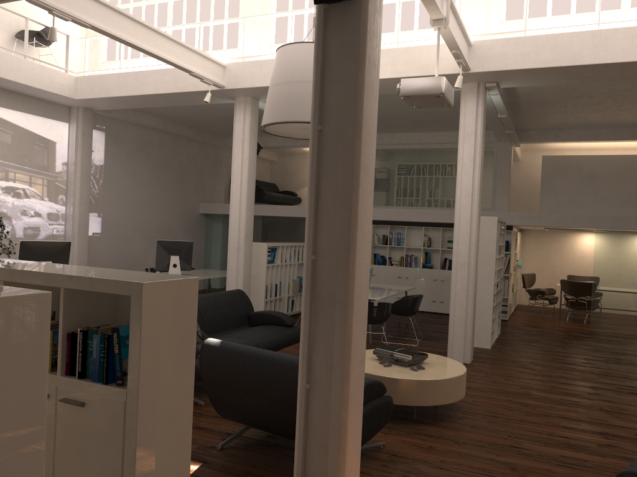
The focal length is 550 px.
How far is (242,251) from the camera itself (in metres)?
11.7

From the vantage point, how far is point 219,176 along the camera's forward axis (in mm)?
19431

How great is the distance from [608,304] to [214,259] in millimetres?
12038

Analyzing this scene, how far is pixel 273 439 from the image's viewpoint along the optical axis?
590 centimetres

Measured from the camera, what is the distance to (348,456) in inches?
159

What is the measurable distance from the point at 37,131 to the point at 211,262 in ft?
24.8

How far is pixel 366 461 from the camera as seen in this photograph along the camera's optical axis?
17.9ft

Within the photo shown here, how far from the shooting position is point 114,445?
10.7ft

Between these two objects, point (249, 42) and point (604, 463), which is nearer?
point (604, 463)

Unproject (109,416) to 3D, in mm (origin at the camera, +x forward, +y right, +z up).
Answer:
(3278, -1244, -1059)

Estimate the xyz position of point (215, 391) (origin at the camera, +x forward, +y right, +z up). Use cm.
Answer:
(542, -101, -151)

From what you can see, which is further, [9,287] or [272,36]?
[272,36]

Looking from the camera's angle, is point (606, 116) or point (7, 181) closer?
point (7, 181)

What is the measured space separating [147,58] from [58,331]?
11127 millimetres

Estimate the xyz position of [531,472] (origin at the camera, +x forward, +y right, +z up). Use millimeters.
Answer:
(5380, 2078, -2284)

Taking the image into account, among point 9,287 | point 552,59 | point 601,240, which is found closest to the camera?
point 9,287

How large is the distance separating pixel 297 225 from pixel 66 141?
10.6 metres

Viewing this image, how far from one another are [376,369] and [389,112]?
8759 millimetres

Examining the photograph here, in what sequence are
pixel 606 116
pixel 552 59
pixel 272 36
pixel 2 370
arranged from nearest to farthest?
pixel 2 370 < pixel 552 59 < pixel 272 36 < pixel 606 116

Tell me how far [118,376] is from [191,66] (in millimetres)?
7910

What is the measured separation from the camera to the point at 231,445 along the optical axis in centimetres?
568

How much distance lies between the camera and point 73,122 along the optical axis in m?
13.6

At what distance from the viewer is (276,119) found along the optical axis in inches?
286
